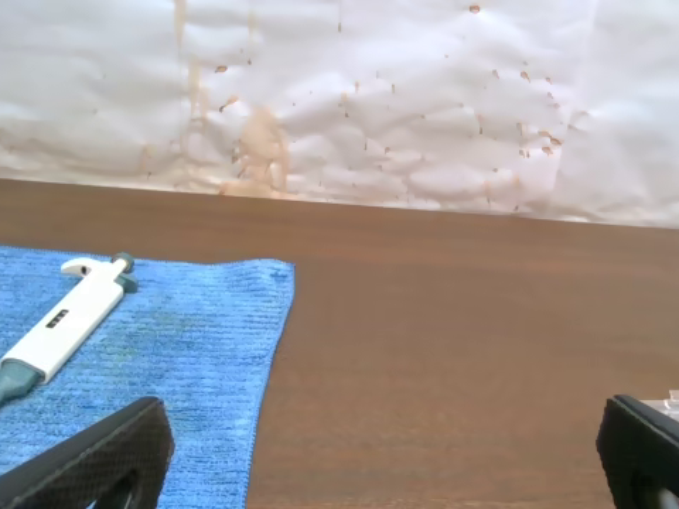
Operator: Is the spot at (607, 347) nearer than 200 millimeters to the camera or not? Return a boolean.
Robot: False
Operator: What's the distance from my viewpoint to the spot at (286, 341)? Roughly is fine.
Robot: The distance between the lens and the spot at (286, 341) is 37 centimeters.
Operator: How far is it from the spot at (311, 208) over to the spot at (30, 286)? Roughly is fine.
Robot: The real-world distance between the spot at (311, 208) and the spot at (30, 286) is approximately 30 centimeters.
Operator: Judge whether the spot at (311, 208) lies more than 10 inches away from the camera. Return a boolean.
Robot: True
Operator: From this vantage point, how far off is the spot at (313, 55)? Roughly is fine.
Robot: The distance between the lens and the spot at (313, 55) is 54 centimeters.
